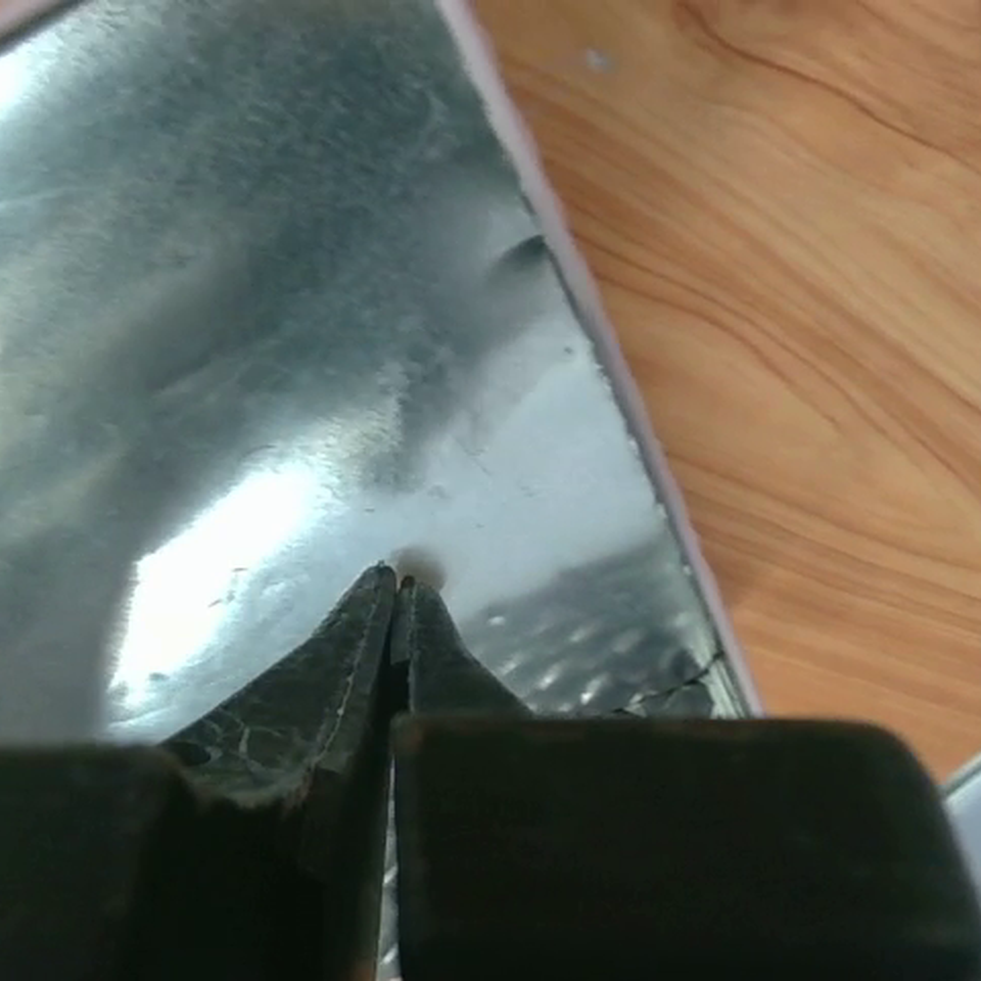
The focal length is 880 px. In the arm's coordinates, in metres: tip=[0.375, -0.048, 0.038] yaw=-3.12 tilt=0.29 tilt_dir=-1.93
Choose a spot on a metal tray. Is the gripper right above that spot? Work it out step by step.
Metal tray: pixel (117, 346)
Going straight down, the gripper lands at: (387, 516)
Error right in the picture ≈ -0.041 m
Error up in the picture ≈ 0.039 m
Picture right, in the arm's axes = (cos(yaw), sin(yaw)) = (cos(-3.12), sin(-3.12)) = (-1.000, -0.022)
Picture up, in the arm's axes = (-sin(yaw), cos(yaw)) = (0.022, -1.000)
Move = error right × picture right + error up × picture up = -0.041 × (-1.000, -0.022) + 0.039 × (0.022, -1.000) = (0.042, -0.038) m
Target = tip + move = (0.375, -0.048) + (0.042, -0.038) = (0.417, -0.086) m
Length of the move = √(0.042² + (-0.038)²) = 0.057 m
Lined up (within 0.02 m)? 0.057 ≥ 0.02, so no
